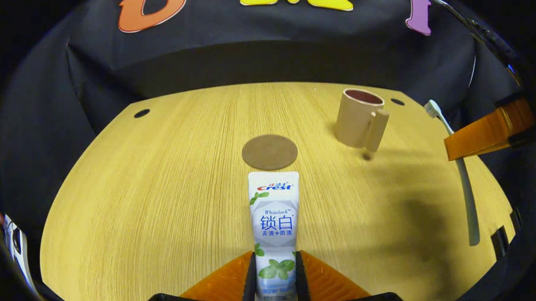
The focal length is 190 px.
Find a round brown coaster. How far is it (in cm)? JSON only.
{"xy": [269, 151], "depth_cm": 28.1}
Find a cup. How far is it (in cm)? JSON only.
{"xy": [355, 117], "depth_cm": 26.2}
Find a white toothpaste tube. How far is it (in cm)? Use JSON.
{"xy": [273, 216], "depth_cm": 12.3}
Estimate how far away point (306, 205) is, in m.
0.217
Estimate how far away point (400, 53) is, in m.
0.445
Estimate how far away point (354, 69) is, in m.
0.510
